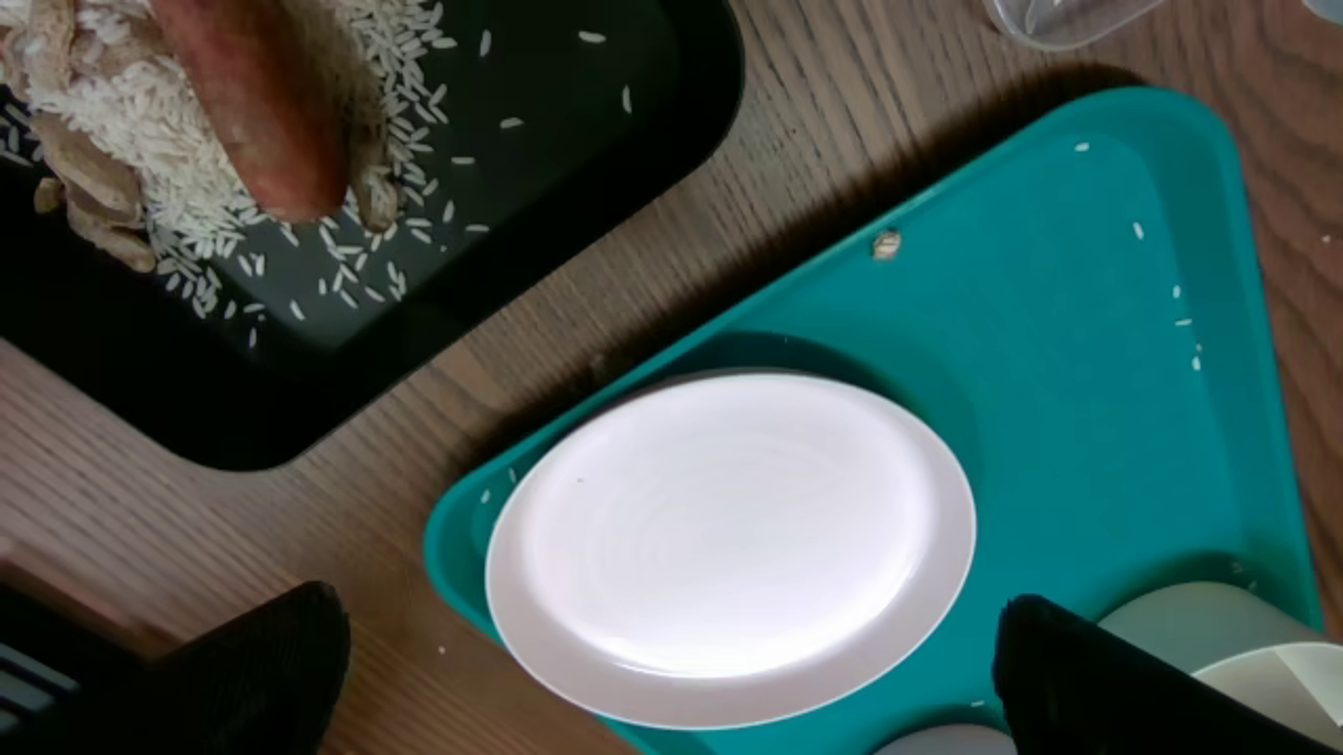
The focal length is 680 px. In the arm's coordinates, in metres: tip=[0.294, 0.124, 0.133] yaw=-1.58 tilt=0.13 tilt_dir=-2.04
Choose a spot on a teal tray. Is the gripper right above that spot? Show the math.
Teal tray: at (1010, 328)
Where the gripper would land: (620, 268)
Offset right in the image ≈ 0.137 m
Offset up in the image ≈ -0.025 m
Image right, in the arm's axes = (cos(yaw), sin(yaw)) = (cos(-1.58), sin(-1.58)) = (-0.009, -1.000)
Image up, in the arm's axes = (-sin(yaw), cos(yaw)) = (1.000, -0.009)
Move = offset right · image right + offset up · image up = 0.137 · (-0.009, -1.000) + (-0.025) · (1.000, -0.009) = (-0.026, -0.137) m
Target = tip + move = (0.294, 0.124) + (-0.026, -0.137) = (0.268, -0.013) m
Length of the move = √((-0.026)² + (-0.137)²) = 0.139 m
Lined up (within 0.02 m)? 0.139 ≥ 0.02, so no
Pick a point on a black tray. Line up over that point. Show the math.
Black tray: at (231, 401)
Where the gripper would land: (620, 268)
Offset right in the image ≈ -0.121 m
Offset up in the image ≈ -0.032 m
Image right, in the arm's axes = (cos(yaw), sin(yaw)) = (cos(-1.58), sin(-1.58)) = (-0.009, -1.000)
Image up, in the arm's axes = (-sin(yaw), cos(yaw)) = (1.000, -0.009)
Move = offset right · image right + offset up · image up = -0.121 · (-0.009, -1.000) + (-0.032) · (1.000, -0.009) = (-0.031, 0.121) m
Target = tip + move = (0.294, 0.124) + (-0.031, 0.121) = (0.263, 0.245) m
Length of the move = √((-0.031)² + 0.121²) = 0.125 m
Lined up before the move (within 0.02 m)? 0.125 ≥ 0.02, so no
